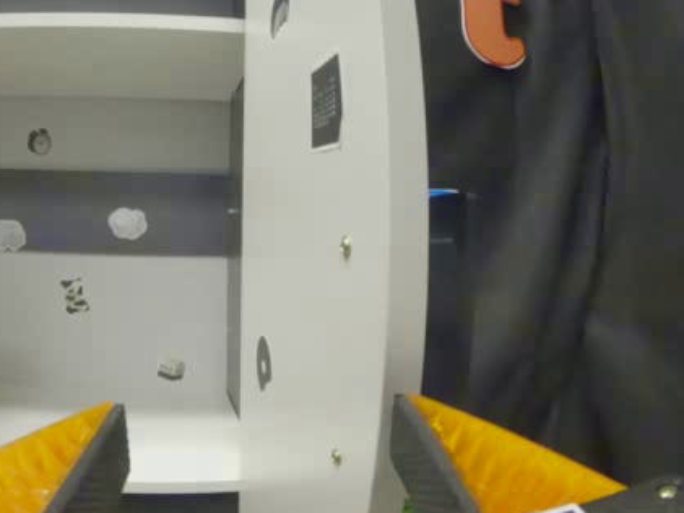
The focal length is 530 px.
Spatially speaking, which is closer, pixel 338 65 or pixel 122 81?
pixel 338 65

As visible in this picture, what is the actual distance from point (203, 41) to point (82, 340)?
0.425 meters

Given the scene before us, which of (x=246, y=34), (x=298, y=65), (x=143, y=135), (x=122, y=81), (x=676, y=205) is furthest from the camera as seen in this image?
(x=676, y=205)

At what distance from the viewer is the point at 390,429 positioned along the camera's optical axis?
0.528 ft

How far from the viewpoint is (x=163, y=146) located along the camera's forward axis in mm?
589

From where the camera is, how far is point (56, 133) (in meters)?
0.539

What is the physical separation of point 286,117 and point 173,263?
0.393 meters

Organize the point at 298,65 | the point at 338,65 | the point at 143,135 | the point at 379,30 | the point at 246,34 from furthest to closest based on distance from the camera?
1. the point at 143,135
2. the point at 246,34
3. the point at 298,65
4. the point at 338,65
5. the point at 379,30

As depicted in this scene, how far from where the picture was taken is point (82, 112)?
1.798 ft

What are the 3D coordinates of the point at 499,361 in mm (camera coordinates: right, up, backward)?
(300, -226, -933)

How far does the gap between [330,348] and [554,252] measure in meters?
0.852

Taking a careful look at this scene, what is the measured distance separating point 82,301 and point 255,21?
42.7 cm

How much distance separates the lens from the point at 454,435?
13.2 centimetres

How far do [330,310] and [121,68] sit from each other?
0.404m

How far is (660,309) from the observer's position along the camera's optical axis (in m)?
0.867

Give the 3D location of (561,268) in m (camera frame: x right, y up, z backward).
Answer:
(0.436, -0.038, -0.968)

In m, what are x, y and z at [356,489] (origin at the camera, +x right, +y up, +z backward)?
(0.009, -0.097, -0.174)

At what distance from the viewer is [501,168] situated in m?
0.907

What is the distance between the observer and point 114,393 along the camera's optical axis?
23.29 inches

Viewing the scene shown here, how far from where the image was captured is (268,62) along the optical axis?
30.7cm

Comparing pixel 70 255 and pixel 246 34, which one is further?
pixel 70 255

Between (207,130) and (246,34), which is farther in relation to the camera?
(207,130)

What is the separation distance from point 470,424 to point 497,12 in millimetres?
1006
